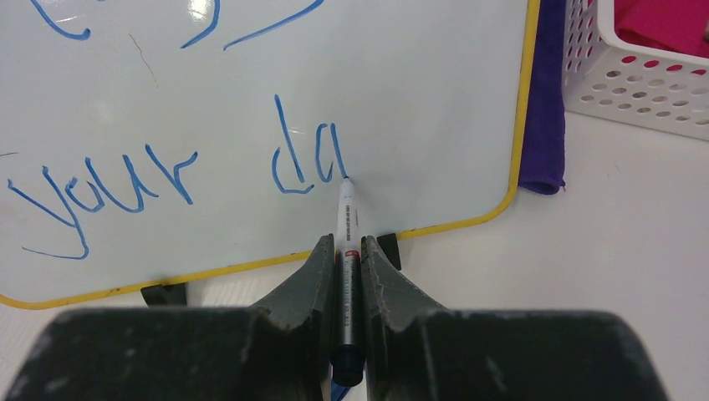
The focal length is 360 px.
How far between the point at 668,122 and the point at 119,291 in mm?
441

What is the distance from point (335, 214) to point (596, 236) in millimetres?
202

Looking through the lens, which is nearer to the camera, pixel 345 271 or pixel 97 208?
pixel 345 271

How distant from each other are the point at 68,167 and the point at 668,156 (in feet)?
1.421

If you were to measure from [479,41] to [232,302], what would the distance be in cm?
23.3

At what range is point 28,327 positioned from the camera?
25.7 cm

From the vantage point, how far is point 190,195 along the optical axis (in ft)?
0.722

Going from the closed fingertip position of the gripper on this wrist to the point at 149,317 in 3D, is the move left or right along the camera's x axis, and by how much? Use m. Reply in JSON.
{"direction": "left", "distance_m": 0.018}

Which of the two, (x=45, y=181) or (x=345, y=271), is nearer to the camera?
(x=345, y=271)

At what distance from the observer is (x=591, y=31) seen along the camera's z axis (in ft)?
0.880

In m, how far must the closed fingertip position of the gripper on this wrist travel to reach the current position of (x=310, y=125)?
0.086

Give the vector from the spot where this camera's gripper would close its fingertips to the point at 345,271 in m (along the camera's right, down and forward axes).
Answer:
(-0.001, 0.006, -0.034)

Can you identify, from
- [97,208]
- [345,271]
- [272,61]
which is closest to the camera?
[345,271]

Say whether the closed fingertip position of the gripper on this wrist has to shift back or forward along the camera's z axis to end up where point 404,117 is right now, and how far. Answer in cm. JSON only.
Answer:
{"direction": "forward", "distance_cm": 6.2}

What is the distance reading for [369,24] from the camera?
7.13 inches

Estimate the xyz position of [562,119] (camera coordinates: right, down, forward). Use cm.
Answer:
(17.4, -6.9, 29.7)

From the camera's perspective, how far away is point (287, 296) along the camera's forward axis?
0.085 metres

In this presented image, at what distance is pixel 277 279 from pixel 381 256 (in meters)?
0.170

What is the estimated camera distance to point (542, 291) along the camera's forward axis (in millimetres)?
262

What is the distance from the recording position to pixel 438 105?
0.210 m

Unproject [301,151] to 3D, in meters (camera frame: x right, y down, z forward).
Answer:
(-0.030, -0.030, 0.214)

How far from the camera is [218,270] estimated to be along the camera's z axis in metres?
0.244

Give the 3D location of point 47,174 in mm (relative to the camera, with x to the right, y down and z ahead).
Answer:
(-171, -16, 201)

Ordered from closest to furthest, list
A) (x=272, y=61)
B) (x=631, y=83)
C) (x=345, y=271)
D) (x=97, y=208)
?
(x=345, y=271) < (x=272, y=61) < (x=97, y=208) < (x=631, y=83)

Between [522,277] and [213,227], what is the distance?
8.71 inches

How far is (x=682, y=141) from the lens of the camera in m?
0.302

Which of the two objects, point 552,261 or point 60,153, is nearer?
point 60,153
